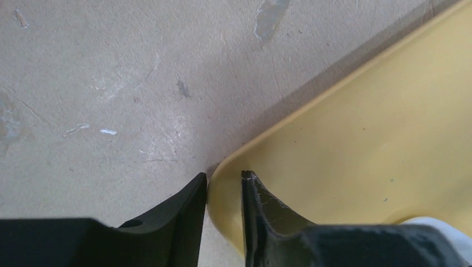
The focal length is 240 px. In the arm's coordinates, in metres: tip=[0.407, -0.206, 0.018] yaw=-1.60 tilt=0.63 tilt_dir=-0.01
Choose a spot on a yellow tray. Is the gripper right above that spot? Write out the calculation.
Yellow tray: pixel (363, 161)
Where the gripper would land: (227, 173)
Offset right in the picture ≈ 0.087 m
Offset up in the picture ≈ 0.009 m
Picture right, in the arm's axes = (cos(yaw), sin(yaw)) = (cos(-1.60), sin(-1.60)) = (-0.029, -1.000)
Picture up, in the arm's axes = (-sin(yaw), cos(yaw)) = (1.000, -0.029)
Move = offset right × picture right + offset up × picture up = 0.087 × (-0.029, -1.000) + 0.009 × (1.000, -0.029) = (0.006, -0.087) m
New position = tip + move = (0.407, -0.206) + (0.006, -0.087) = (0.413, -0.293) m
Distance to move = √(0.006² + (-0.087)²) = 0.087 m
Lined up (within 0.02 m)? 0.087 ≥ 0.02, so no
